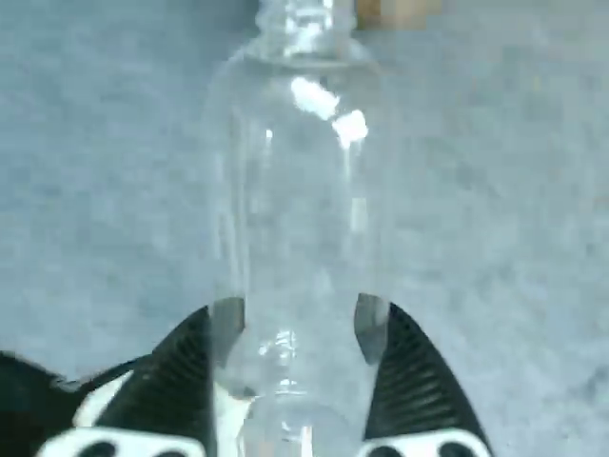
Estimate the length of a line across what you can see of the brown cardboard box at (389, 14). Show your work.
Real size: about 3.1 cm
Endpoints: (358, 14), (429, 14)
Apparent size = 429 - 358 = 71 px
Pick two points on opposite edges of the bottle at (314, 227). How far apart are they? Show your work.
Real size: about 9.0 cm
Endpoints: (214, 231), (390, 225)
Apparent size = sqrt((390 - 214)^2 + (231 - 225)^2) = 176 px
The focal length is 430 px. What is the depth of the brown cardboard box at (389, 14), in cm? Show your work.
Distance from the camera = focal length * real size / apparent size = 430 * 3.1 / 71 = 18.8 cm
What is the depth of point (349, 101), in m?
0.191
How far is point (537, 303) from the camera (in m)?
0.237
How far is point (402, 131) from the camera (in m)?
0.205
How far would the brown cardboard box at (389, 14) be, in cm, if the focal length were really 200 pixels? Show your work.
Distance from the camera = focal length * real size / apparent size = 200 * 3.1 / 71 = 8.7 cm
